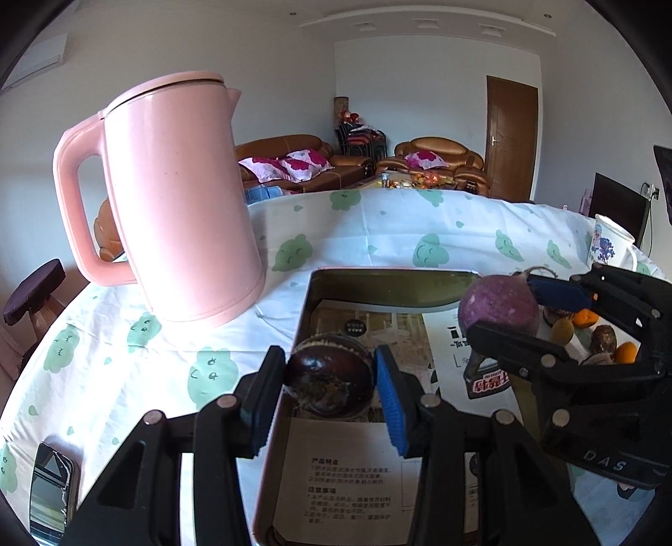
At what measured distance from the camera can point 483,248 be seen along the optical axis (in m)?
0.319

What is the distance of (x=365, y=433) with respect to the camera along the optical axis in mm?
138

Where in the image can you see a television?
(618, 209)

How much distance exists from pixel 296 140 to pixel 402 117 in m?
1.888

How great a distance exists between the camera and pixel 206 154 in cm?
16.9

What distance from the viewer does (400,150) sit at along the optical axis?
11.069ft

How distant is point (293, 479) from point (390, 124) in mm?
4526

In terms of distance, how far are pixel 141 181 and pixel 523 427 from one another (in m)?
0.258

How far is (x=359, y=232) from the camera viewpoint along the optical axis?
1.071ft

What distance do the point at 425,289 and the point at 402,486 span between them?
0.522ft

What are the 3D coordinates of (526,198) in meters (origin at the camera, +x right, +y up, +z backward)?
(3.204, 1.439, -3.069)

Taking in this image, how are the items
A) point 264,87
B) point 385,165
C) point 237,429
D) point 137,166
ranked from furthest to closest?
1. point 385,165
2. point 264,87
3. point 137,166
4. point 237,429

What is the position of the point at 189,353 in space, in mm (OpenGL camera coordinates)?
(-122, -58, -196)

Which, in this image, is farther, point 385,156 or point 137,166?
point 385,156

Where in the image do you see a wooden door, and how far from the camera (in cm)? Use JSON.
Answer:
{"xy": [512, 139], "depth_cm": 271.5}

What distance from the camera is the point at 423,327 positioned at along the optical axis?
0.211 meters

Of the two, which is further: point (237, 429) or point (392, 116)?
point (392, 116)

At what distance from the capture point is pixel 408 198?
1.137ft

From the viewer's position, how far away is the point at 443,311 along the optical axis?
0.223 metres
